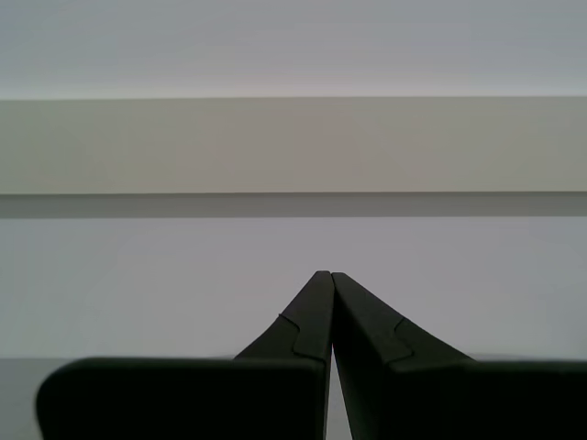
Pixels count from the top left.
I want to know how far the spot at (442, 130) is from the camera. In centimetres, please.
37.4 centimetres
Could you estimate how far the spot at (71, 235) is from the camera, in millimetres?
465 millimetres
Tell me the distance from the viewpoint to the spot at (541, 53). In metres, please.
0.360 metres
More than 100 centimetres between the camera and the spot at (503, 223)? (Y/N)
N
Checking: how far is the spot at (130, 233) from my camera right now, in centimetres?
46.2 centimetres
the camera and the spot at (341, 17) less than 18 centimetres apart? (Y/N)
N
